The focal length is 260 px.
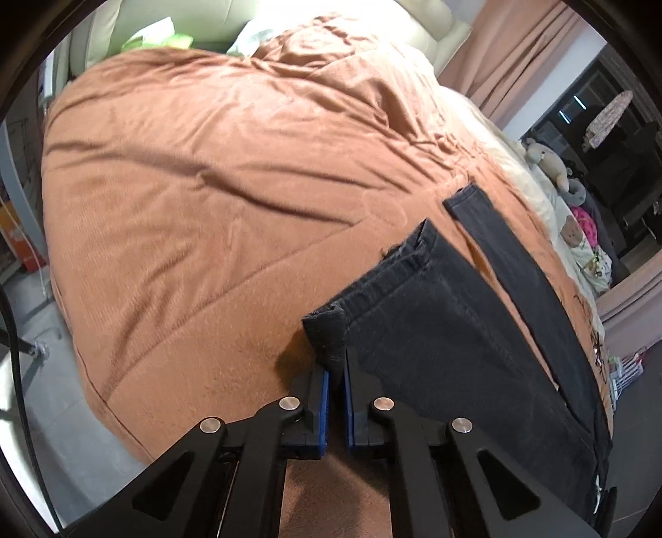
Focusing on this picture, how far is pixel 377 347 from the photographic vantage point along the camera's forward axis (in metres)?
0.141

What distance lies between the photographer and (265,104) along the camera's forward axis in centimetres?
26.6

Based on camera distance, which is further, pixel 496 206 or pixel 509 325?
pixel 496 206

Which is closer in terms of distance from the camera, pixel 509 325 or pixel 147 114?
pixel 147 114

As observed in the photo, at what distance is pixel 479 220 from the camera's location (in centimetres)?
35.6

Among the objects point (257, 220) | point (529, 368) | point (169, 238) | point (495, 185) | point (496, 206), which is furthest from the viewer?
point (495, 185)

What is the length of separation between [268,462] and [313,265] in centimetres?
12.3

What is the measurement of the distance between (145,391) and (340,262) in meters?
0.139

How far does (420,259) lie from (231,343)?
16.2 centimetres

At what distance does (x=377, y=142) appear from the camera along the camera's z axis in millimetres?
338

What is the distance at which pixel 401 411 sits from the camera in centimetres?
6.9

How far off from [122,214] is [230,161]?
104 millimetres

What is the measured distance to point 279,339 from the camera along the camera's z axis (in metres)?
0.124

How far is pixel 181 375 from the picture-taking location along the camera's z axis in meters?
0.094

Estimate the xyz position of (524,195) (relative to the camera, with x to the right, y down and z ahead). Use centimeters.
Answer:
(69.9, -32.6, 68.4)

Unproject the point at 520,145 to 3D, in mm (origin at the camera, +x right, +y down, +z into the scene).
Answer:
(1120, -836, 1028)

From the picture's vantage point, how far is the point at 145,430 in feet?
0.247

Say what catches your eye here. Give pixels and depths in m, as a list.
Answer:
- brown blanket [198,185]: 0.144 m
